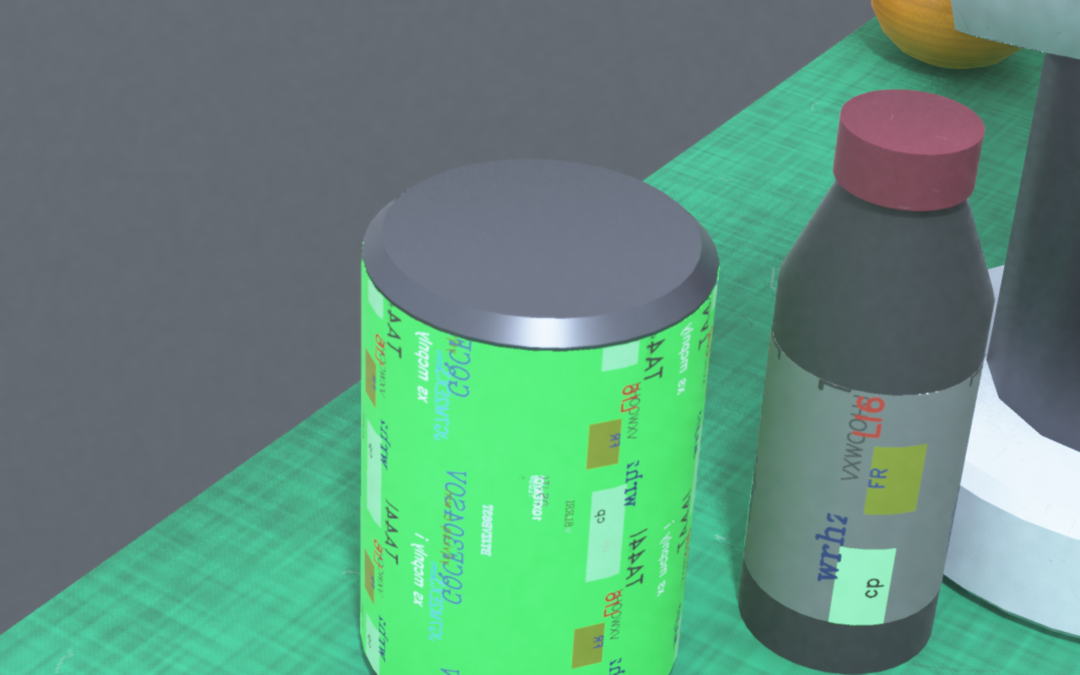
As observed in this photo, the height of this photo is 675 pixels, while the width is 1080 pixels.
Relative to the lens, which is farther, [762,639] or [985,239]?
[985,239]

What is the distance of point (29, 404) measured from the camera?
1997 millimetres

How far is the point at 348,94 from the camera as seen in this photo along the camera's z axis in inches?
101.42

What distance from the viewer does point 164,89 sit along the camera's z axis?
2.564 metres

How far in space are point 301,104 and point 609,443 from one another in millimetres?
2161

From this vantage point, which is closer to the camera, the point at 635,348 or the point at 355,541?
the point at 635,348

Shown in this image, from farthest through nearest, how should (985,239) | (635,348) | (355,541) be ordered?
(985,239), (355,541), (635,348)

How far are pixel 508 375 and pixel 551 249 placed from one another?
33mm

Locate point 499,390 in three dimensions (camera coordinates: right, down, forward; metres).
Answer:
(-0.008, 0.010, 0.418)

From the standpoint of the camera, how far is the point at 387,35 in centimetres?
272.4

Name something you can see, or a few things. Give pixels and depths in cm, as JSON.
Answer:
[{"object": "can", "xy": [531, 421], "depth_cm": 42.1}]

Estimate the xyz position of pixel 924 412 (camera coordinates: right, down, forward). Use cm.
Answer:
(8.2, 1.6, 45.8)

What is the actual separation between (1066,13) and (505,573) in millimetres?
169

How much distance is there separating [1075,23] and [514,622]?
0.578ft

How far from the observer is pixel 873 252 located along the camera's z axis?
17.52 inches

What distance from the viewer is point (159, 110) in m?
2.517

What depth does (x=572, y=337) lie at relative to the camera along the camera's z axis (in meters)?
0.413

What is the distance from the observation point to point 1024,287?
1.689 feet
